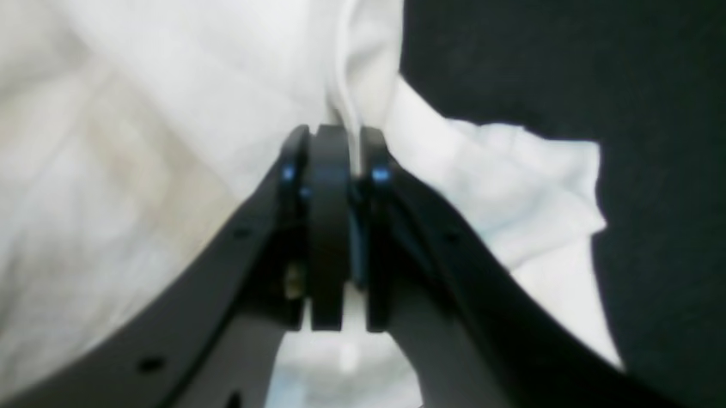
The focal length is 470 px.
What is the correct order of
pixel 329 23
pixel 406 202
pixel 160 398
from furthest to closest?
pixel 329 23, pixel 406 202, pixel 160 398

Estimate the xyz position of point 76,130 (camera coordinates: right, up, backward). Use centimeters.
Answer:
(-7.9, 2.0, -12.6)

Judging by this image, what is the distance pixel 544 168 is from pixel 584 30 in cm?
4.2

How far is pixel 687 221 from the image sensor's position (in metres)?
0.152

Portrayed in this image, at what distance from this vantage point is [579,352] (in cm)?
6.1

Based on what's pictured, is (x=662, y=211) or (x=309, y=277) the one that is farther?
(x=662, y=211)

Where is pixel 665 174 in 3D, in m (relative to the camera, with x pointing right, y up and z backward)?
(0.094, 0.009, -0.149)

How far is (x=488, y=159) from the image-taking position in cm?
14.0

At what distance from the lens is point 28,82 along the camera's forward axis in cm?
12.3

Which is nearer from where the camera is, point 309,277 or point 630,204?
point 309,277

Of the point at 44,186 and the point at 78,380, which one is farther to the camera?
the point at 44,186

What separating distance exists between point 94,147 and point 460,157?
0.102 metres

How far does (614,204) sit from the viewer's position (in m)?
0.150

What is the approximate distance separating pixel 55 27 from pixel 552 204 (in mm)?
147

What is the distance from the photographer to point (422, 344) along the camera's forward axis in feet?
0.271

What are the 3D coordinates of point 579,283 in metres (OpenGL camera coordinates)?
(0.067, -0.025, -0.150)

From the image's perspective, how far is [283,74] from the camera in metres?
0.123

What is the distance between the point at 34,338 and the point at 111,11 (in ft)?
0.307

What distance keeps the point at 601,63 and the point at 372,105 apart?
72 mm

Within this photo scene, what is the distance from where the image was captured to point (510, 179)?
0.140 meters

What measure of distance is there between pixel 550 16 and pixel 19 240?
165 mm

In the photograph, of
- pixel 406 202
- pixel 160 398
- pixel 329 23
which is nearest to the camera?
pixel 160 398

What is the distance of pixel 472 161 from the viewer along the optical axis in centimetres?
13.9
